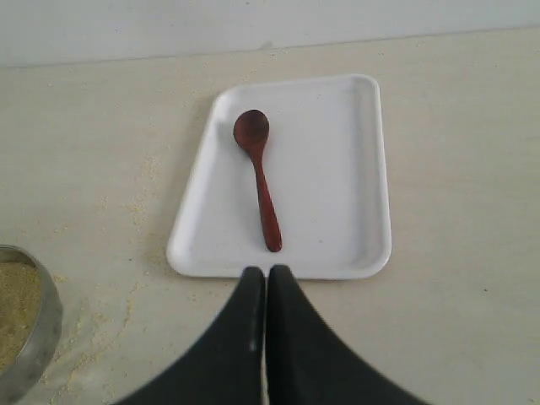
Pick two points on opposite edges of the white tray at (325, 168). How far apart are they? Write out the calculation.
True size ≈ 19.8 cm
Edges: (186, 186), (385, 174)
Size in the image = √((385 - 186)² + (186 - 174)²) = 199 px
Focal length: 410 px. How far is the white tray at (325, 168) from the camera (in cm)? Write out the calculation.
Depth = focal length × true size / size in the image = 410 × 19.8 / 199 = 40.8 cm
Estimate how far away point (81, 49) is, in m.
0.648
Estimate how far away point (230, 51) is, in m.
0.598
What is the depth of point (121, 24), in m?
0.595
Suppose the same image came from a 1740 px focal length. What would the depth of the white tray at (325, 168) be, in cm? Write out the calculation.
Depth = focal length × true size / size in the image = 1740 × 19.8 / 199 = 173.1 cm
